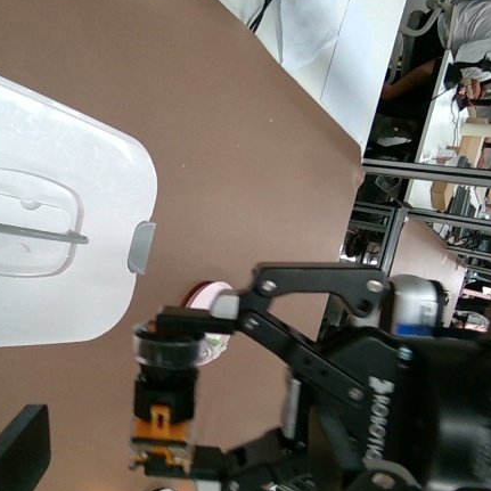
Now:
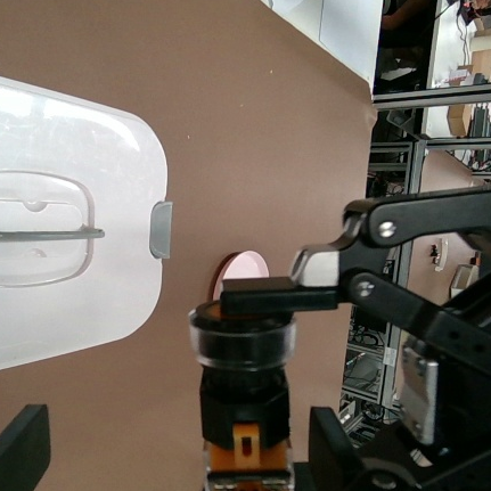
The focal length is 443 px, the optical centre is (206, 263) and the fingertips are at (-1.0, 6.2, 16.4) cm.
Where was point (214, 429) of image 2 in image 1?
[141, 408]
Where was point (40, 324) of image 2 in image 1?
[14, 312]
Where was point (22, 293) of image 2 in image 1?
[3, 281]
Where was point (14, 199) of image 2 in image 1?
[12, 196]
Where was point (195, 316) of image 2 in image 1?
[139, 328]
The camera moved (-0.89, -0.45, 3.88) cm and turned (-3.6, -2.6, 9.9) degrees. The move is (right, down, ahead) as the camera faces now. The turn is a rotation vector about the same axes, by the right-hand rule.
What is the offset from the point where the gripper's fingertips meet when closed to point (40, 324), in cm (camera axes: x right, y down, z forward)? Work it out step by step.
Match in image 1: (14, 312)
Lens distortion: small, but the shift is too small to rely on once the turn is undone
Depth ~ 39.4 cm
Right of the camera = (x - centre x) * depth / focal length = (40 - 206) * 39.4 / 443 = -14.8 cm
Down from the camera = (y - centre y) * depth / focal length = (324 - 263) * 39.4 / 443 = 5.4 cm
From the fingertips = (right, down, depth) - fingertips = (-14.8, 5.4, 39.4) - (-1.0, 6.2, 16.4) = (-13.8, -0.8, 23.0) cm
If I closed now, would that point be between the fingertips? no
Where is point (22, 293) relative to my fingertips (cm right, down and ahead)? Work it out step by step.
Match in image 1: (3, 281)
Lens distortion: small
Corrected for the turn = (3, 281) rotated by (3.6, 2.6, -9.9) degrees = (31, 285)
Disparity in x = 31 - 22 = 9 px, too small to triangulate
Depth ~ 37.5 cm
Right of the camera = (x - centre x) * depth / focal length = (22 - 206) * 37.5 / 443 = -15.6 cm
Down from the camera = (y - centre y) * depth / focal length = (293 - 263) * 37.5 / 443 = 2.5 cm
From the fingertips = (right, down, depth) - fingertips = (-15.6, 2.5, 37.5) - (-1.0, 6.2, 16.4) = (-14.6, -3.7, 21.1) cm
If I closed now, would that point be between the fingertips? no
